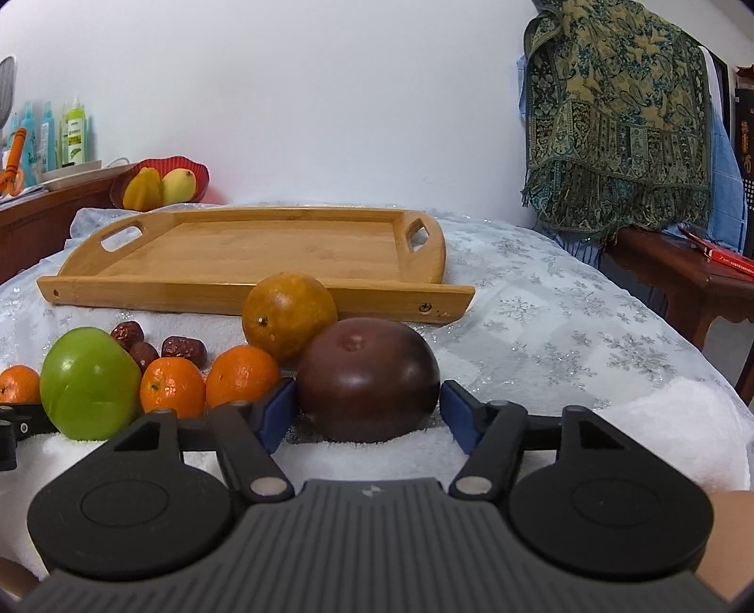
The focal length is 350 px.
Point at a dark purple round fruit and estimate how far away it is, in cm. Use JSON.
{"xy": [367, 379], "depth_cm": 12.0}
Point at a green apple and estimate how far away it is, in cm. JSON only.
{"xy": [90, 379], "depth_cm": 11.5}
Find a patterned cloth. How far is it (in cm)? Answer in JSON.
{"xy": [618, 145], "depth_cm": 58.1}
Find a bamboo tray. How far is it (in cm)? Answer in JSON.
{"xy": [189, 260], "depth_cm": 31.0}
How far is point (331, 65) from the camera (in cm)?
63.6
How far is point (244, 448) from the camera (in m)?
0.070
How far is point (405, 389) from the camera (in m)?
0.122
